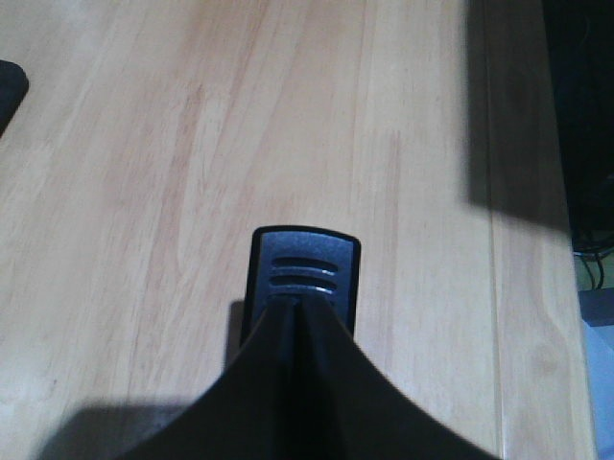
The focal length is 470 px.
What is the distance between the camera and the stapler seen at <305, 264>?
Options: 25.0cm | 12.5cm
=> 12.5cm
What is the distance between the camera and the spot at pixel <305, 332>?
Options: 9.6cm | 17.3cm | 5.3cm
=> 9.6cm
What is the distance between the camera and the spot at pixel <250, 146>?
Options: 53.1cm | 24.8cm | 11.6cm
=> 24.8cm
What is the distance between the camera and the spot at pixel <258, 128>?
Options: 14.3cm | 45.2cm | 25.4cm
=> 25.4cm
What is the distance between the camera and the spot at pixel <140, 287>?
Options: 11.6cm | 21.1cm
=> 21.1cm
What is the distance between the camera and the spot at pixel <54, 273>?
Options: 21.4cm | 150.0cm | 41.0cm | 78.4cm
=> 21.4cm
